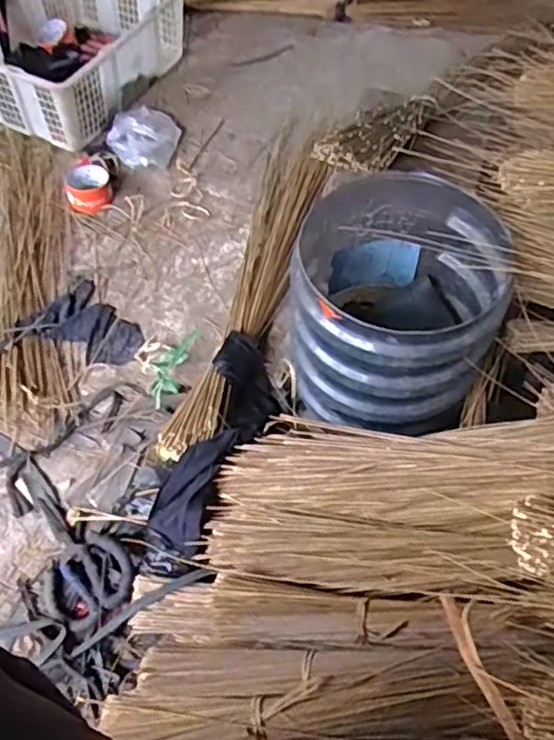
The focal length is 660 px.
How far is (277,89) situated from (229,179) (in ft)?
1.04

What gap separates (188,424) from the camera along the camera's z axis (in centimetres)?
90.4

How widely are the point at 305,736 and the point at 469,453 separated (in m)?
0.34

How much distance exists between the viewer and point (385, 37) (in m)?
1.58

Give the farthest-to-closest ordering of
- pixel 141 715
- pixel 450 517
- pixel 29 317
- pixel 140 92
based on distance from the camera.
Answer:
1. pixel 140 92
2. pixel 29 317
3. pixel 450 517
4. pixel 141 715

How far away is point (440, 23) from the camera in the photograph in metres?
1.57

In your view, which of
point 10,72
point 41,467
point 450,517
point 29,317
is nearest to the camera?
point 450,517

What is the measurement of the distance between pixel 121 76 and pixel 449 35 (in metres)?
0.78

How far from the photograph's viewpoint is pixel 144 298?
1.10 metres

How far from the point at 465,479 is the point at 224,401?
0.35m

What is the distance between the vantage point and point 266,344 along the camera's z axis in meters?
1.04

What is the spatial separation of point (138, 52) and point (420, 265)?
0.82 m

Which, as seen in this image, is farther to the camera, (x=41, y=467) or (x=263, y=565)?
(x=41, y=467)

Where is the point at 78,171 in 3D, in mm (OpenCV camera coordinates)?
(-371, -370, 1255)

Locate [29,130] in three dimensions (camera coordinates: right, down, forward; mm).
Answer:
(-490, -474, 1334)

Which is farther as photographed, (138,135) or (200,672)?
(138,135)

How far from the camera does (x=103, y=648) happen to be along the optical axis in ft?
2.55

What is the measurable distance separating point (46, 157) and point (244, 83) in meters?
0.46

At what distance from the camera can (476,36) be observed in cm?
155.8

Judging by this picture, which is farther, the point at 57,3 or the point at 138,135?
the point at 57,3

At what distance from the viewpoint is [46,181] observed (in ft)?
4.14

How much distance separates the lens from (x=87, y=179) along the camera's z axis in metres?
1.24

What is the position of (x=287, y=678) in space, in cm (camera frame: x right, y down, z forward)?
(1.0, 30.6, 64.6)
